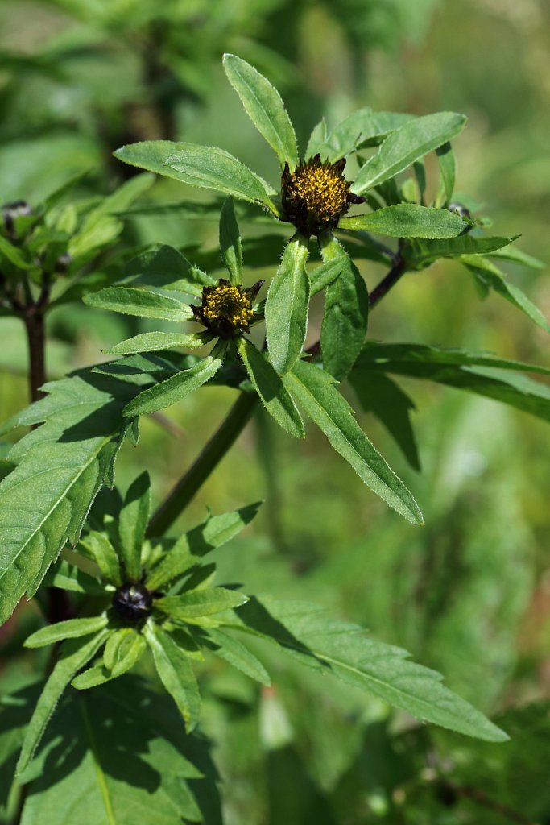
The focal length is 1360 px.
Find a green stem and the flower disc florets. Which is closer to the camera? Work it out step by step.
Green stem: pixel (203, 464), depth: about 27.4 cm
Flower disc florets: pixel (316, 195), depth: about 24.5 cm
Compare the depths: 24.5 < 27.4
Closer: flower disc florets
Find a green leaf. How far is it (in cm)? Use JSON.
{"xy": [364, 664], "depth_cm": 26.8}
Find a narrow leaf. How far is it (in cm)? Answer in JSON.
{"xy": [349, 437], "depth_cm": 23.6}
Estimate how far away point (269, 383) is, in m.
0.242
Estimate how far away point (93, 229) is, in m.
0.313
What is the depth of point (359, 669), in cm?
26.7
